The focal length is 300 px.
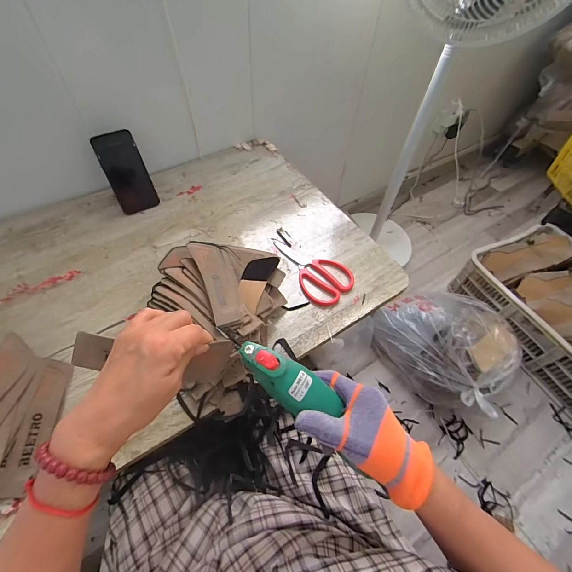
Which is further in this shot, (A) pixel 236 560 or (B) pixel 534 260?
(B) pixel 534 260

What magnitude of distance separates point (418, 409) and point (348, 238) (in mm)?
647

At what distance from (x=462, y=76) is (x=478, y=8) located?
1.252 meters

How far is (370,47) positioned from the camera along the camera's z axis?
0.883 metres

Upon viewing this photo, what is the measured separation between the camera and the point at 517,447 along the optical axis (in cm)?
96.0

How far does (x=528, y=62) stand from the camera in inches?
55.38

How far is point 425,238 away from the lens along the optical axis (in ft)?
4.777

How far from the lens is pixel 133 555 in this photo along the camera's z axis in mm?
392

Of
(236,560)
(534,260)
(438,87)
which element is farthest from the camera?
(534,260)

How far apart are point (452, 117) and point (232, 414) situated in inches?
59.61

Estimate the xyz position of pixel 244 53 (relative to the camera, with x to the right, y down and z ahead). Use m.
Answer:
(-0.102, -0.564, 0.694)

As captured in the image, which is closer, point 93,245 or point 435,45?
point 93,245

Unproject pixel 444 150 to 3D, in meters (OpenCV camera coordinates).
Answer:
(0.816, -0.707, 1.547)

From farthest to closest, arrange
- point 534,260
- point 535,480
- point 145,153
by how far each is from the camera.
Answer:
point 534,260 → point 535,480 → point 145,153

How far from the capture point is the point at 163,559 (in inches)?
15.31

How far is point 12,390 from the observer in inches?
16.80

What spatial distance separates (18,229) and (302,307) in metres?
0.647

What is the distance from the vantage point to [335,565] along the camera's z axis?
0.919 ft

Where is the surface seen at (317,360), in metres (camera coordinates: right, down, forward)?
(0.096, 0.229, 0.970)

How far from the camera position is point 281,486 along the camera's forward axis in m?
0.445

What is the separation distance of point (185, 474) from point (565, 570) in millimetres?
1005

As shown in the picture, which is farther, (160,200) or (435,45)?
(435,45)

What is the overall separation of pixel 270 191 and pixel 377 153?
0.609 meters
